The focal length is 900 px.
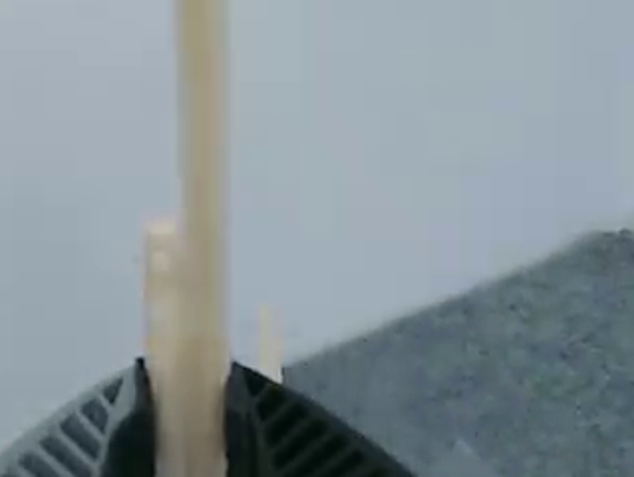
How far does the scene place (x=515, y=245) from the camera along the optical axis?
2.195 feet

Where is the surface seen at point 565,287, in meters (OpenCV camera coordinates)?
(0.183, 0.036, 0.686)

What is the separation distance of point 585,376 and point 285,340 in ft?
0.65

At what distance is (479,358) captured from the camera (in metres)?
0.60

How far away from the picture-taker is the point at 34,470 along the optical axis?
0.10 m

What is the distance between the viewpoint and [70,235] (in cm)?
41.7

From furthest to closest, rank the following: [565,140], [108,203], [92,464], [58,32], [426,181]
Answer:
[565,140], [426,181], [108,203], [58,32], [92,464]

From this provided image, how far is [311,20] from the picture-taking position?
1.473 ft

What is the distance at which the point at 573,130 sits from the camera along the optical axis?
64.5 centimetres

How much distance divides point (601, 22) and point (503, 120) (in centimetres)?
9.1

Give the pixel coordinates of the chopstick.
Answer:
[195,62]

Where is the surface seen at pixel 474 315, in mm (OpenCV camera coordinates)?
(110, 54, 646)

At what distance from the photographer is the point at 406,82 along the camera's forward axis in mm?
514

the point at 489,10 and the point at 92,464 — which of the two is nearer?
the point at 92,464

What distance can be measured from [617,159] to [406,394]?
10.47 inches

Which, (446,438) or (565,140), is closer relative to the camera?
(446,438)

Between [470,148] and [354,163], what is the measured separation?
0.317 ft

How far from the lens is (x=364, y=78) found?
1.616ft
